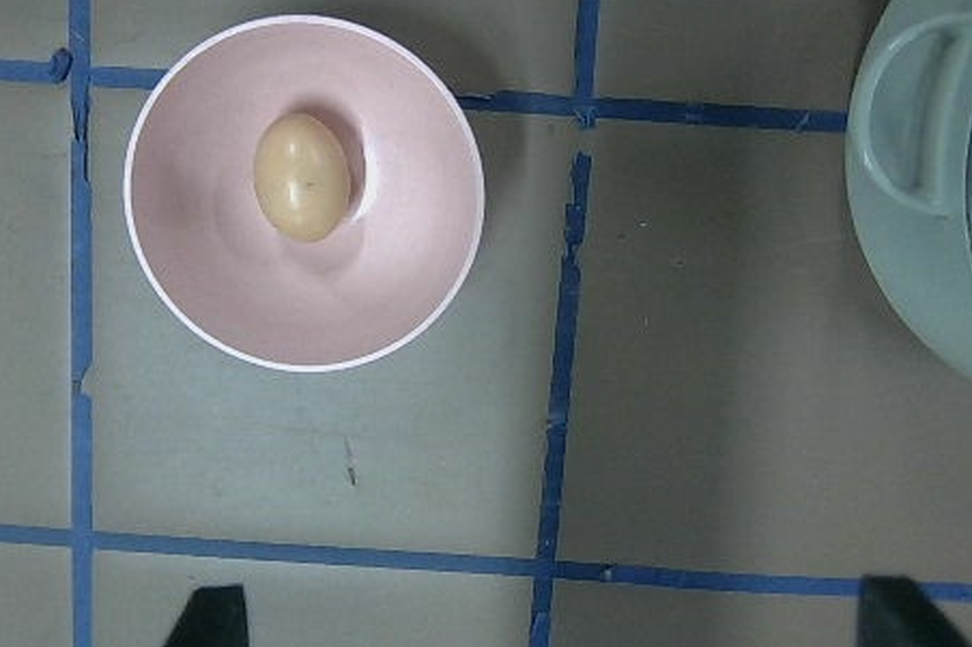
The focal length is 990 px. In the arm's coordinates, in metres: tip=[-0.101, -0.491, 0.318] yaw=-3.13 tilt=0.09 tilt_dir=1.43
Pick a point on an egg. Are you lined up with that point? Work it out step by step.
Egg: at (302, 181)
Going straight down, the gripper lands at: (503, 240)
Error right in the picture ≈ -0.091 m
Error up in the picture ≈ 0.033 m
Picture right, in the arm's axes = (cos(yaw), sin(yaw)) = (cos(-3.13), sin(-3.13)) = (-1.000, -0.012)
Picture up, in the arm's axes = (-sin(yaw), cos(yaw)) = (0.012, -1.000)
Move = error right × picture right + error up × picture up = -0.091 × (-1.000, -0.012) + 0.033 × (0.012, -1.000) = (0.091, -0.032) m
Target = tip + move = (-0.101, -0.491) + (0.091, -0.032) = (-0.010, -0.523) m
Distance to move = √(0.091² + (-0.032)²) = 0.096 m
Lined up (within 0.02 m)? 0.096 ≥ 0.02, so no
